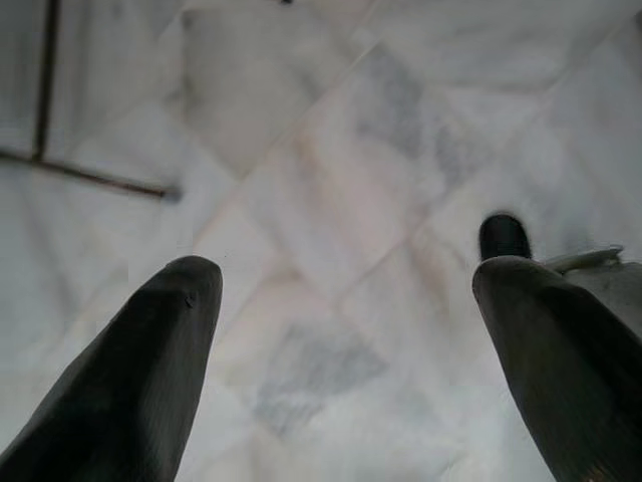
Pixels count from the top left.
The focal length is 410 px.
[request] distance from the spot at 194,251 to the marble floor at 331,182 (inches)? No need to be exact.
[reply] 12
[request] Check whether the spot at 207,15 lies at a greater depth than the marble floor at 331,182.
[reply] Yes.
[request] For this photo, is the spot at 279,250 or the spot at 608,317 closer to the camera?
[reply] spot at 608,317
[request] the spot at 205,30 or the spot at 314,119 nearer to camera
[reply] spot at 314,119
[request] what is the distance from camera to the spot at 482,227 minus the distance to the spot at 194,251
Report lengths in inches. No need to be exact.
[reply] -6
